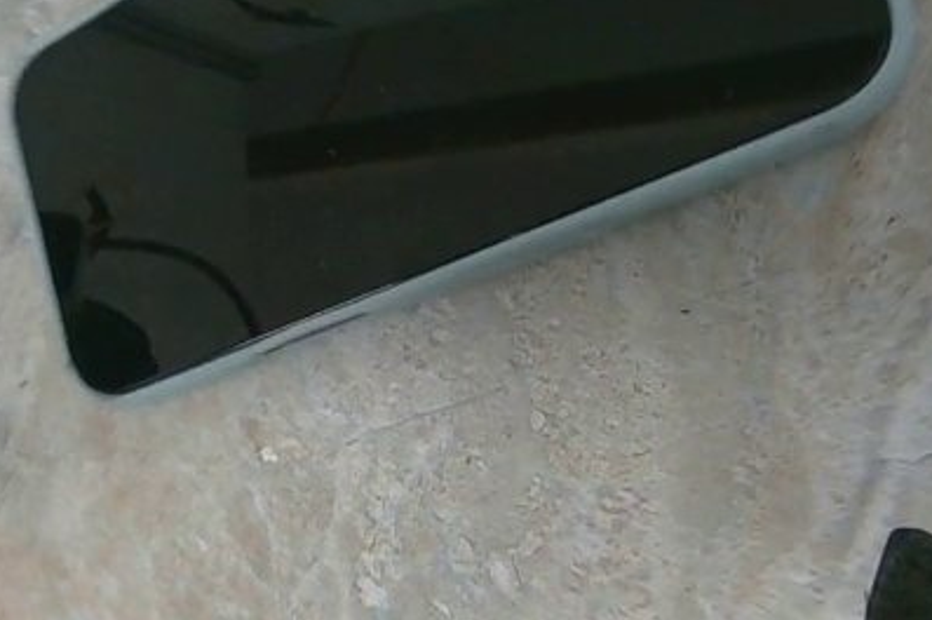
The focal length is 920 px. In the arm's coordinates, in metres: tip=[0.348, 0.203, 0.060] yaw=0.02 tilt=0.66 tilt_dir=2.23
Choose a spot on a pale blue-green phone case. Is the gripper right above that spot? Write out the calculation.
Pale blue-green phone case: pixel (869, 90)
Going straight down, the gripper lands at: (566, 493)
Offset right in the image: about 0.044 m
Offset up in the image: about 0.056 m
Image right, in the arm's axes = (cos(yaw), sin(yaw)) = (cos(0.02), sin(0.02)) = (1.000, 0.020)
Image up, in the arm's axes = (-sin(yaw), cos(yaw)) = (-0.020, 1.000)
Move = offset right * image right + offset up * image up = 0.044 * (1.000, 0.020) + 0.056 * (-0.020, 1.000) = (0.043, 0.057) m
Target = tip + move = (0.348, 0.203) + (0.043, 0.057) = (0.391, 0.260) m
Length of the move = sqrt(0.043^2 + 0.057^2) = 0.071 m
Lined up (within 0.02 m)? 0.071 >= 0.02, so no
